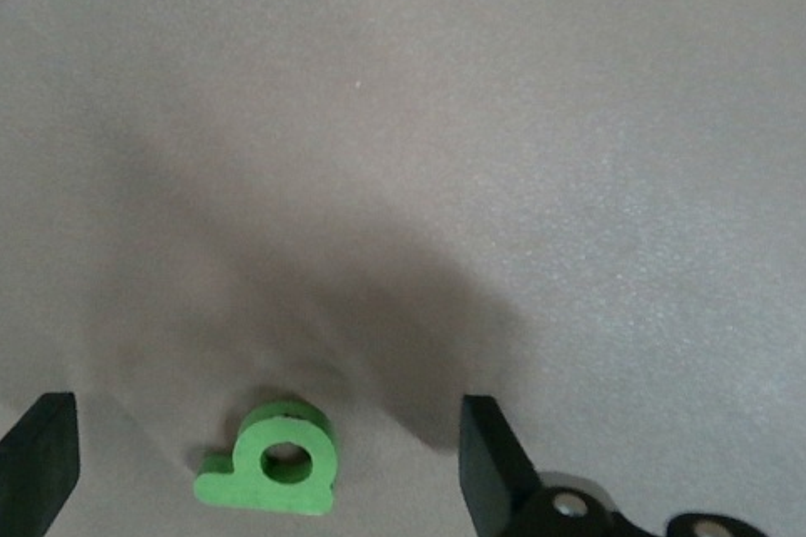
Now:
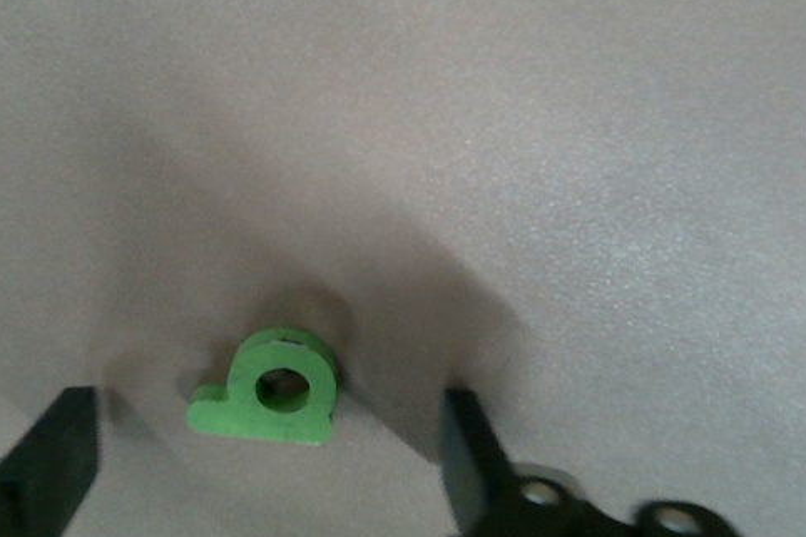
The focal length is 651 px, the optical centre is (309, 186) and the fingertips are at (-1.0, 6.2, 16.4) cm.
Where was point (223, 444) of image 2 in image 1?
[228, 512]
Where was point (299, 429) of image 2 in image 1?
[302, 499]
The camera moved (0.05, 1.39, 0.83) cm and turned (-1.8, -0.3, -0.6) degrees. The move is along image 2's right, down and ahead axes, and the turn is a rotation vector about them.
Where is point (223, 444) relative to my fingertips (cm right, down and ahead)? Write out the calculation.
Match in image 1: (228, 512)
Lens distortion: small
With the camera's turn undone = (228, 512) rotated by (1.8, 0.3, 0.6) degrees = (229, 486)
Parallax in y = 486 − 444 = 42 px
Pixels from centre = 486 − 186 = 300 px
Depth = (focal length × move down − pixels from centre × move ahead) ÷ parallax = (651 × 1.39 − 300 × 0.83) ÷ 42 = (904.89 − 249) ÷ 42 = 655.89 ÷ 42 = 15.6 cm
Right of the camera = (x − centre x) × depth ÷ focal length = (223 − 309) × 15.6 ÷ 651 = -2.1 cm
Down from the camera = (y − centre y) × depth ÷ focal length = (444 − 186) × 15.6 ÷ 651 = 6.2 cm
From the fingertips = (right, down, depth) − fingertips = (-2.1, 6.2, 15.6) − (-1.0, 6.2, 16.4) = (-1.1, 0.0, -0.8) cm
Would the fingertips close on that exact spot? yes
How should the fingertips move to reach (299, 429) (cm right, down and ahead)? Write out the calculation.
Match in image 1: (302, 499)
Lens distortion: small
With the camera's turn undone = (302, 499) rotated by (1.8, 0.3, 0.6) degrees = (302, 474)
Parallax in y = 474 − 429 = 45 px
Pixels from centre = 474 − 186 = 288 px
Depth = (focal length × move down − pixels from centre × move ahead) ÷ parallax = (651 × 1.39 − 288 × 0.83) ÷ 45 = (904.89 − 239.04) ÷ 45 = 665.85 ÷ 45 = 14.8 cm
Right of the camera = (x − centre x) × depth ÷ focal length = (299 − 309) × 14.8 ÷ 651 = -0.2 cm
Down from the camera = (y − centre y) × depth ÷ focal length = (429 − 186) × 14.8 ÷ 651 = 5.5 cm
From the fingertips = (right, down, depth) − fingertips = (-0.2, 5.5, 14.8) − (-1.0, 6.2, 16.4) = (0.8, -0.7, -1.6) cm
Would the fingertips close on that exact spot? yes
